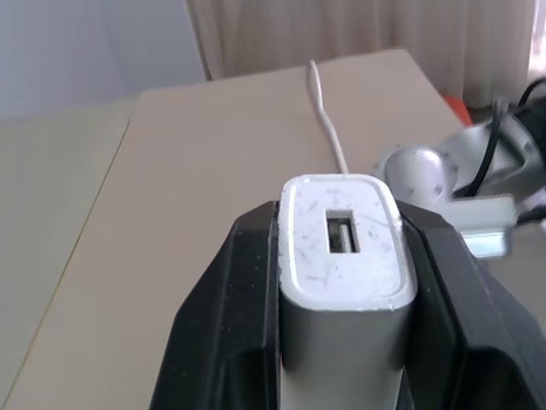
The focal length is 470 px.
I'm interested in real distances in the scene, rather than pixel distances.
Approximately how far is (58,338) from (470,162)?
1.055 ft

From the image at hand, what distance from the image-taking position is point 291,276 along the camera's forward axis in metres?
0.074

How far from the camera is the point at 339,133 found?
505 millimetres

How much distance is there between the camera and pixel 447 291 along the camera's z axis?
0.065m

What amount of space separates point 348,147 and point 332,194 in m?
0.399

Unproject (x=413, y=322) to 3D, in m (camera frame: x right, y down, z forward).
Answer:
(0.022, 0.018, 0.073)

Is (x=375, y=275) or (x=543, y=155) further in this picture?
(x=543, y=155)

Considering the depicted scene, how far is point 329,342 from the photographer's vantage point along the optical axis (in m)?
0.073

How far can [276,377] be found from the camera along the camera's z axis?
63mm

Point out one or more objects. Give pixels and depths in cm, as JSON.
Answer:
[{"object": "white charger", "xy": [339, 251], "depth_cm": 8.3}]

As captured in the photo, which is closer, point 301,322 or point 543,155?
point 301,322

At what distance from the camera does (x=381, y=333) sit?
7.2 cm

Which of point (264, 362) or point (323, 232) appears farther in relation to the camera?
point (323, 232)

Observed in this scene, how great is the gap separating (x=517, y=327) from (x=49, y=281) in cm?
41.3

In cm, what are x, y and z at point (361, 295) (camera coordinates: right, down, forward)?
(1.3, 1.4, 7.1)

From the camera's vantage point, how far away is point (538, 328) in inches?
2.38

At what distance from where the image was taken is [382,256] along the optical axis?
0.077 meters
